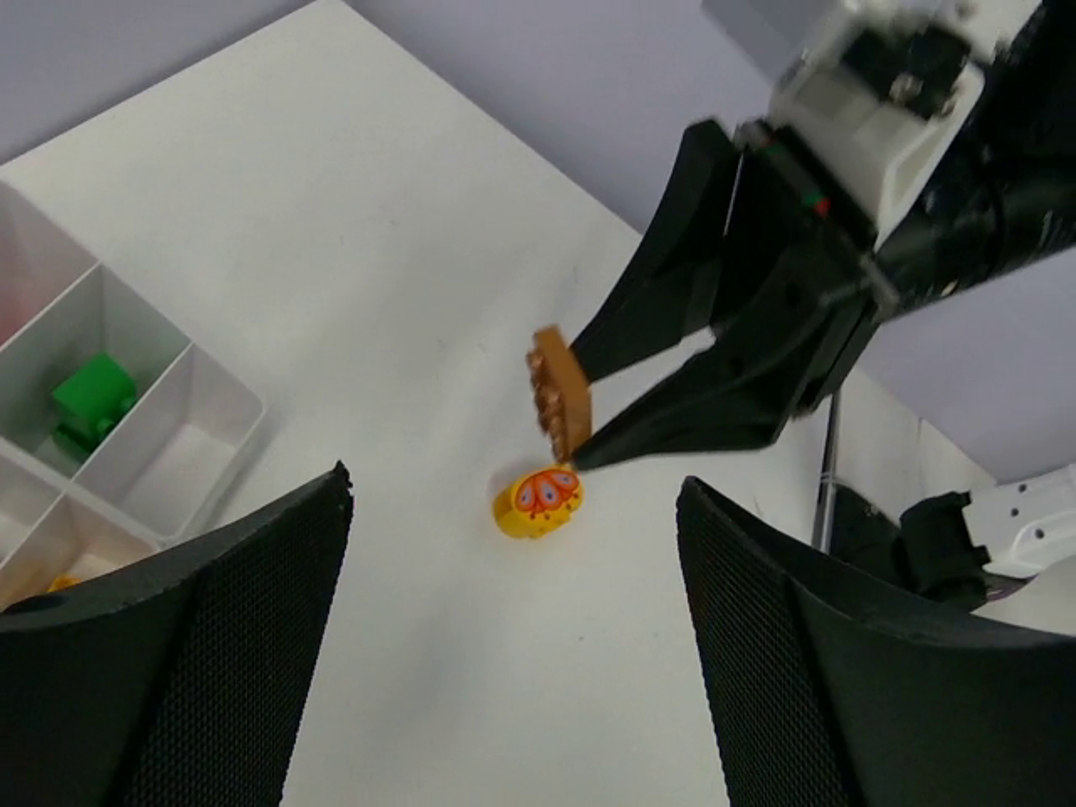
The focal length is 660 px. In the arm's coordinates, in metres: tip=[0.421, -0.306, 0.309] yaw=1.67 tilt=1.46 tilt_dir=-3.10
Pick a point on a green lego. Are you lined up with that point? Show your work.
Green lego: pixel (94, 399)
Spot straight below the gripper: (294, 683)
Offset right in the image ≈ -0.133 m
Offset up in the image ≈ 0.110 m
Image right, in the arm's axes = (cos(yaw), sin(yaw)) = (cos(1.67), sin(1.67)) = (-0.099, 0.995)
Image up, in the arm's axes = (-sin(yaw), cos(yaw)) = (-0.995, -0.099)
Move = offset right × image right + offset up × image up = -0.133 × (-0.099, 0.995) + 0.110 × (-0.995, -0.099) = (-0.096, -0.143) m
Goal = tip + move = (0.421, -0.306) + (-0.096, -0.143) = (0.325, -0.449) m
Distance to move = √((-0.096)² + (-0.143)²) = 0.172 m
Lined up (within 0.02 m)? 0.172 ≥ 0.02, so no
